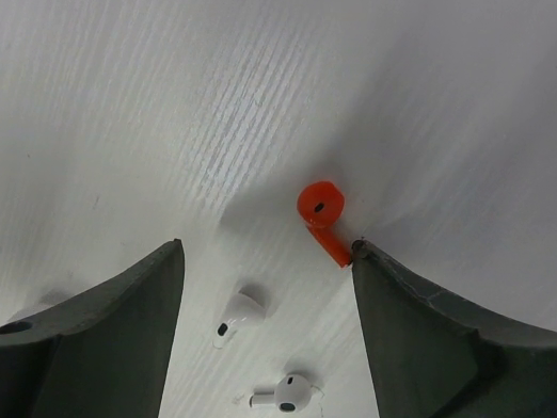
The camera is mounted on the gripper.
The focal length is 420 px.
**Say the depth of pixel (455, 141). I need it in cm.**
around 13 cm

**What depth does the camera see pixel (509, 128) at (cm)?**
around 13 cm

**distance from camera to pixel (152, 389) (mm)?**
around 110 mm

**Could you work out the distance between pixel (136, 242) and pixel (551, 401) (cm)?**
around 16 cm

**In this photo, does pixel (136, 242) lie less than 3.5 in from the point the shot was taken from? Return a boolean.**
false

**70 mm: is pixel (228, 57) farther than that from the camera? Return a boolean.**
true

